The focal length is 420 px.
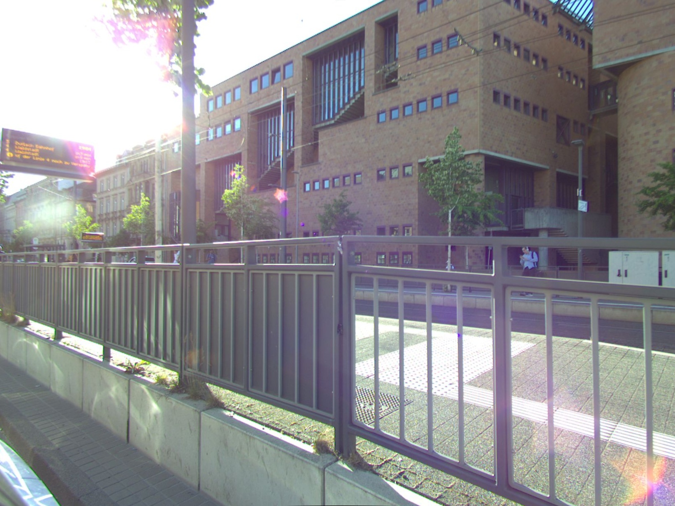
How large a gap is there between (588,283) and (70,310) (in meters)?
13.1

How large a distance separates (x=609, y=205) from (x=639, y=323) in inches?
1637

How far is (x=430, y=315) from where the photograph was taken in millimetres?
10639

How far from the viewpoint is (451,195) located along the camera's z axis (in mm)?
14418

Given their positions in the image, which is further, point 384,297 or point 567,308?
point 384,297

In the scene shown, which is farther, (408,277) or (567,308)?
(408,277)

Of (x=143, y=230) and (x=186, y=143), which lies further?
(x=143, y=230)

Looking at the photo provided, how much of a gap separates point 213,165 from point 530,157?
35.5m

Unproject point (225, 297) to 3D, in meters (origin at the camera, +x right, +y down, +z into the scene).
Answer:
(-4.27, 1.65, 16.22)

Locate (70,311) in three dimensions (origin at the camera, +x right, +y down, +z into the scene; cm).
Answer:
(-275, 59, 438)

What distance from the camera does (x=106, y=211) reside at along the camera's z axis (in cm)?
7084

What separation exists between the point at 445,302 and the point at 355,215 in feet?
61.5

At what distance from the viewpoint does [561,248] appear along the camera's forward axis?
104 ft

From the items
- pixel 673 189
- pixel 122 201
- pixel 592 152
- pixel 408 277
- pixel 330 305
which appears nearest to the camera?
pixel 330 305

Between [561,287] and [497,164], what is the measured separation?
1949 centimetres

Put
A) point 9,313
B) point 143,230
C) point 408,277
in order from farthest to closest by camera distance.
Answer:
point 143,230 → point 408,277 → point 9,313

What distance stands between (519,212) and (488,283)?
19.8m

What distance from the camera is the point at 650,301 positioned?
36.8ft

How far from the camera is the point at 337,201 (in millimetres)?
30897

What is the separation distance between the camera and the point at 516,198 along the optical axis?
31924mm

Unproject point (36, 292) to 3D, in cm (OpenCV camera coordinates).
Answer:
(-375, 48, 531)

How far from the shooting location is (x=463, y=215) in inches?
986

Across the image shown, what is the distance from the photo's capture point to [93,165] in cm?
930
